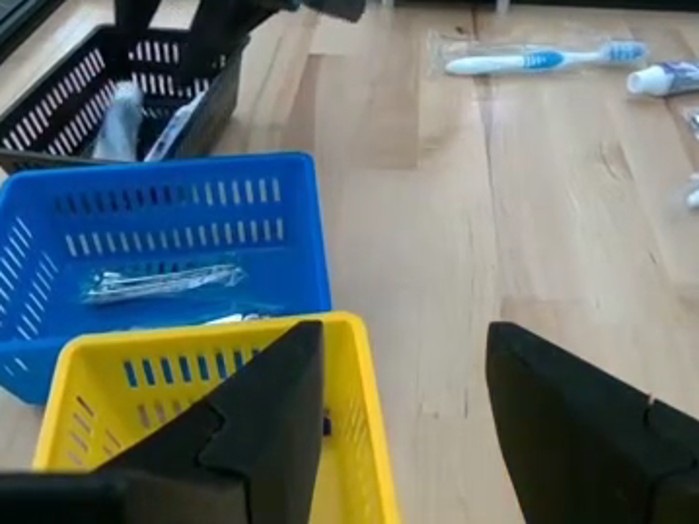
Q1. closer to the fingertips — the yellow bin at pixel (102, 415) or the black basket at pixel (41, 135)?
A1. the yellow bin

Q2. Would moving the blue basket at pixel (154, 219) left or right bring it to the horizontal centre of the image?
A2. right

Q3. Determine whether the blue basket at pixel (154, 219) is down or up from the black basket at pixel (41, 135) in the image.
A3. down

